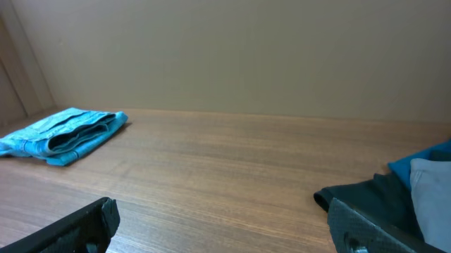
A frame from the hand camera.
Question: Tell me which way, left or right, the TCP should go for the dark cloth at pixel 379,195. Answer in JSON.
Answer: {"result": "right"}

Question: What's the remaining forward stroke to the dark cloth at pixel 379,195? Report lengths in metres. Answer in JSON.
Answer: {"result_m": 0.183}

